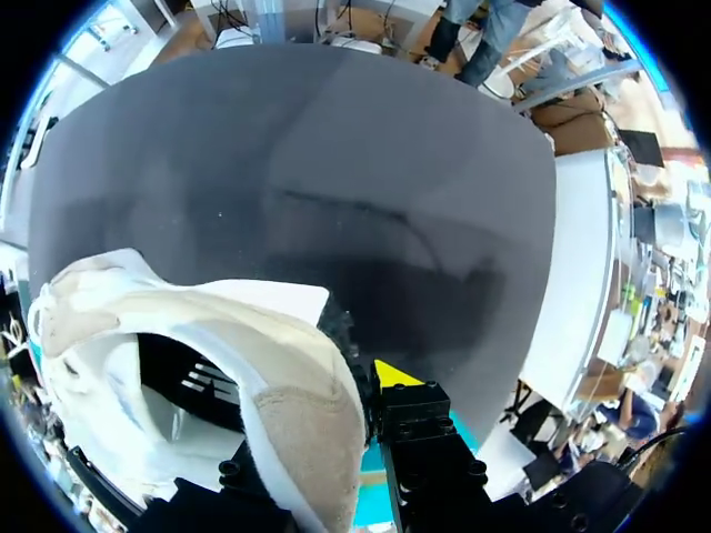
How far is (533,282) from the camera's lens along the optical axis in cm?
40.6

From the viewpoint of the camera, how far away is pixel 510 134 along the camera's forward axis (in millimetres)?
343

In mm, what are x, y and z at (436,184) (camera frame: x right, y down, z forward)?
(129, -136, 335)

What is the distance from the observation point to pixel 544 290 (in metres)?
0.42

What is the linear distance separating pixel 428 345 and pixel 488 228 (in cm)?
23.3

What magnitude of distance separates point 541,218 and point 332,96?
0.48m

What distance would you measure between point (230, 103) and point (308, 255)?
0.28 meters

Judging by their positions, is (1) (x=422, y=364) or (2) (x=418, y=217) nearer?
(2) (x=418, y=217)

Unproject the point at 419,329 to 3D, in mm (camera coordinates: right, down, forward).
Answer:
(108, 95, 370)

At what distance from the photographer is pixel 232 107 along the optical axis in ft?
0.86

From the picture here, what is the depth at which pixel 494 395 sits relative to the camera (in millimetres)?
443

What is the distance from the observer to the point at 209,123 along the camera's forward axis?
261mm

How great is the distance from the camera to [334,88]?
284 mm

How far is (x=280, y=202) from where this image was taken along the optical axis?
0.30 metres

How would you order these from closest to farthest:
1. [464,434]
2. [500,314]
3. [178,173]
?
[178,173]
[464,434]
[500,314]

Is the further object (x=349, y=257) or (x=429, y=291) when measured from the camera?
(x=429, y=291)

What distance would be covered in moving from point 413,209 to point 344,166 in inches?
4.71
